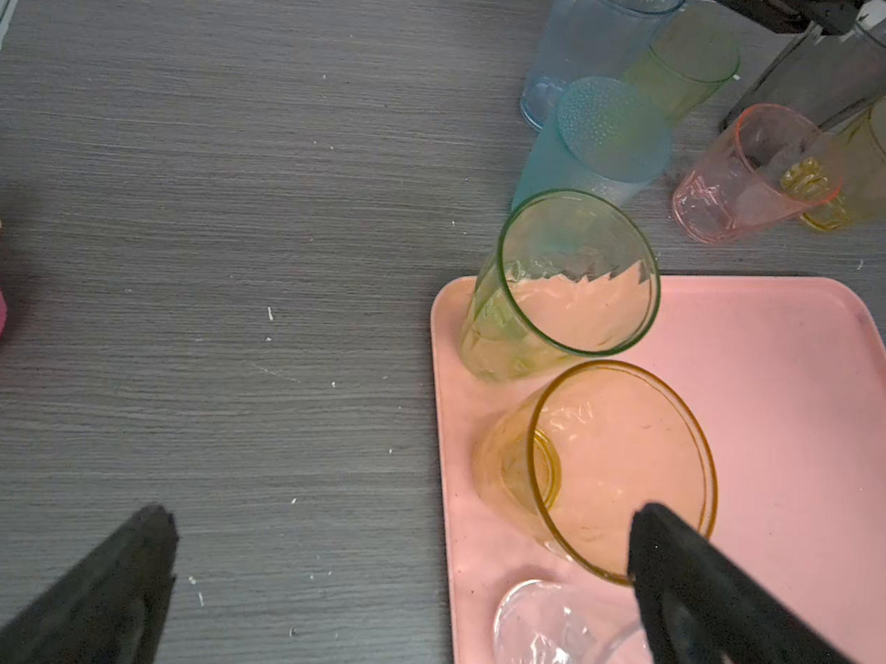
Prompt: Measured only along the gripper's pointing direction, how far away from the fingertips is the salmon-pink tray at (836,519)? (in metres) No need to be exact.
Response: Around 0.16 m to go.

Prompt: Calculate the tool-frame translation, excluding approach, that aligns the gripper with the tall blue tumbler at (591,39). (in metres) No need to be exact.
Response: Go 0.15 m to the right and 0.07 m up.

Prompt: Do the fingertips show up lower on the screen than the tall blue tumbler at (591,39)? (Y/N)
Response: Y.

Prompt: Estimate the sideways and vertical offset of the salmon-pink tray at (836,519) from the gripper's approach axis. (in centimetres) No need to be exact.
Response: To center the salmon-pink tray at (836,519) on the tool axis, the gripper moves 32 cm to the right and 22 cm down.

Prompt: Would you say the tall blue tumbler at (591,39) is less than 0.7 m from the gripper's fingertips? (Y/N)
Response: Y

